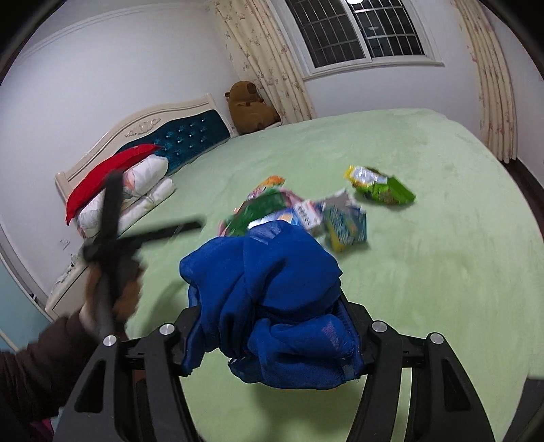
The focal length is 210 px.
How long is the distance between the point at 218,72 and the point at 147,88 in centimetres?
93.0

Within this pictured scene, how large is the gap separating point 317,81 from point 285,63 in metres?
0.398

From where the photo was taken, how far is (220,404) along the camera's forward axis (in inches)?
6.65

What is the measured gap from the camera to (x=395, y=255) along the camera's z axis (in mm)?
247

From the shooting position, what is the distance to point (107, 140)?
3.775 feet

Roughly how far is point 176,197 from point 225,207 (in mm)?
529

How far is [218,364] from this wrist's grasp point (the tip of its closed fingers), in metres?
0.159

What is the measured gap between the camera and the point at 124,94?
1.173m

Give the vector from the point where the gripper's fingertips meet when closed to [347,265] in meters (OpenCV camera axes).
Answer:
(0.100, 0.004, 0.141)

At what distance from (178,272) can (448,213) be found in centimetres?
52.9

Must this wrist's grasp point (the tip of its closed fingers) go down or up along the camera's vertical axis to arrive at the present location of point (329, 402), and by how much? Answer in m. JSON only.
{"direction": "down", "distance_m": 0.115}

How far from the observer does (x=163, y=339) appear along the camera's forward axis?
6.6cm

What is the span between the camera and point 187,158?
1.680 m

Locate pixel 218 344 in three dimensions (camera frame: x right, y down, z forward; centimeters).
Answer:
(-2.6, 5.2, 8.8)

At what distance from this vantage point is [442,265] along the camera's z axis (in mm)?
199

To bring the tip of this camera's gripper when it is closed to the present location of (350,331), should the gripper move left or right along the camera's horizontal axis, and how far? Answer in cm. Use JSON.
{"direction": "right", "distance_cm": 3.1}

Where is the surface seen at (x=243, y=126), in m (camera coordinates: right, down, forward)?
(-0.329, -1.204, 2.096)

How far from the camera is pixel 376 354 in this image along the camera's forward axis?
6.2 centimetres

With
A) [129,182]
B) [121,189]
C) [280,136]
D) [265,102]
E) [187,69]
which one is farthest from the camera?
[265,102]

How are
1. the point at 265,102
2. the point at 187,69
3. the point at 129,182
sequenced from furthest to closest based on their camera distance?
the point at 265,102 > the point at 187,69 > the point at 129,182

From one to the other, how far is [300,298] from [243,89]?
8.173 ft

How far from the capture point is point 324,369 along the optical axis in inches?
2.82

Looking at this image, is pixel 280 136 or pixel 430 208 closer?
pixel 430 208

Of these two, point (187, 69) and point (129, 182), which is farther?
point (187, 69)

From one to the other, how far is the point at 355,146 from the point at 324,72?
1.732 m

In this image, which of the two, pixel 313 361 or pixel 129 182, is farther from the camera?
pixel 129 182

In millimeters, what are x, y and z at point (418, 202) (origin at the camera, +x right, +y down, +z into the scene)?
(262, -59, 311)
